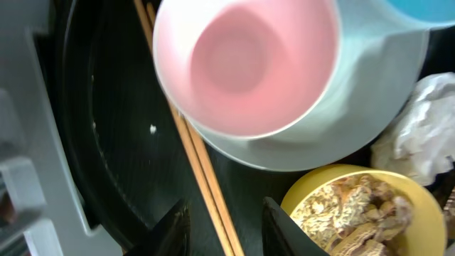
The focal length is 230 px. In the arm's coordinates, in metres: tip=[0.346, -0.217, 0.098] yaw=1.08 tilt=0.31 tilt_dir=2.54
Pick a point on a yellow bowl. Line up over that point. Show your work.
Yellow bowl: at (422, 242)
Going straight down, the gripper lands at: (222, 157)
Offset right in the image ≈ 0.152 m
Offset up in the image ≈ -0.062 m
Image right, in the arm's axes = (cos(yaw), sin(yaw)) = (cos(1.08), sin(1.08)) = (0.471, 0.882)
Image up, in the arm's axes = (-sin(yaw), cos(yaw)) = (-0.882, 0.471)
Move = offset right · image right + offset up · image up = 0.152 · (0.471, 0.882) + (-0.062) · (-0.882, 0.471) = (0.126, 0.105) m
Target = tip + move = (0.346, -0.217) + (0.126, 0.105) = (0.472, -0.112) m
Length of the move = √(0.126² + 0.105²) = 0.164 m
Lined up before the move (within 0.02 m)? 0.164 ≥ 0.02, so no
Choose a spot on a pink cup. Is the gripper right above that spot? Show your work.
Pink cup: at (245, 52)
Going straight down, the gripper lands at: (222, 157)
Offset right in the image ≈ 0.017 m
Offset up in the image ≈ 0.079 m
Image right, in the arm's axes = (cos(yaw), sin(yaw)) = (cos(1.08), sin(1.08)) = (0.471, 0.882)
Image up, in the arm's axes = (-sin(yaw), cos(yaw)) = (-0.882, 0.471)
Move = offset right · image right + offset up · image up = 0.017 · (0.471, 0.882) + 0.079 · (-0.882, 0.471) = (-0.062, 0.052) m
Target = tip + move = (0.346, -0.217) + (-0.062, 0.052) = (0.284, -0.165) m
Length of the move = √((-0.062)² + 0.052²) = 0.081 m
Lined up (within 0.02 m)? 0.081 ≥ 0.02, so no
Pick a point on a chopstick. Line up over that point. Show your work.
Chopstick: at (193, 143)
Going straight down, the gripper lands at: (222, 157)
Offset right in the image ≈ -0.023 m
Offset up in the image ≈ 0.008 m
Image right, in the arm's axes = (cos(yaw), sin(yaw)) = (cos(1.08), sin(1.08)) = (0.471, 0.882)
Image up, in the arm's axes = (-sin(yaw), cos(yaw)) = (-0.882, 0.471)
Move = offset right · image right + offset up · image up = -0.023 · (0.471, 0.882) + 0.008 · (-0.882, 0.471) = (-0.018, -0.017) m
Target = tip + move = (0.346, -0.217) + (-0.018, -0.017) = (0.328, -0.234) m
Length of the move = √((-0.018)² + (-0.017)²) = 0.025 m
Lined up before the move (within 0.02 m)? 0.025 ≥ 0.02, so no
